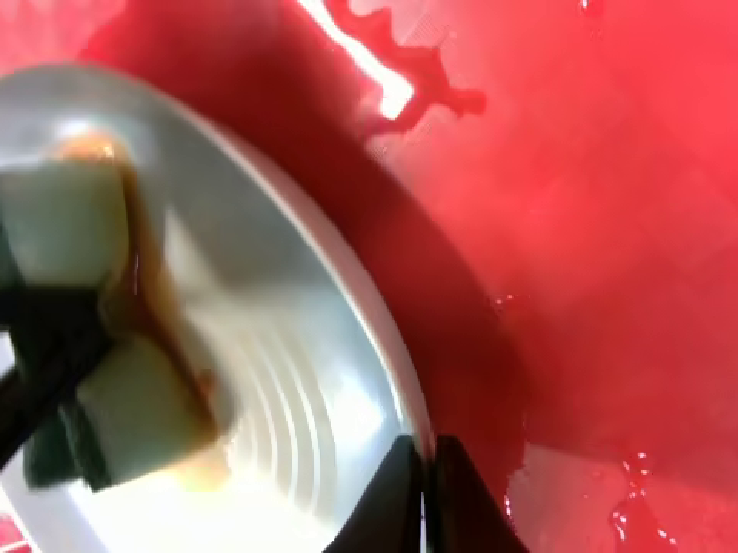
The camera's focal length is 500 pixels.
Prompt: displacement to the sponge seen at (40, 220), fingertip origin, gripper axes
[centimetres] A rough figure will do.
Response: 9 left, then 3 up, then 4 forward

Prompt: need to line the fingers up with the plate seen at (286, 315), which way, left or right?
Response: left

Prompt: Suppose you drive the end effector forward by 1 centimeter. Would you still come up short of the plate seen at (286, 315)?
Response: Yes.

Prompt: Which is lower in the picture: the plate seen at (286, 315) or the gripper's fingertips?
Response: The gripper's fingertips.

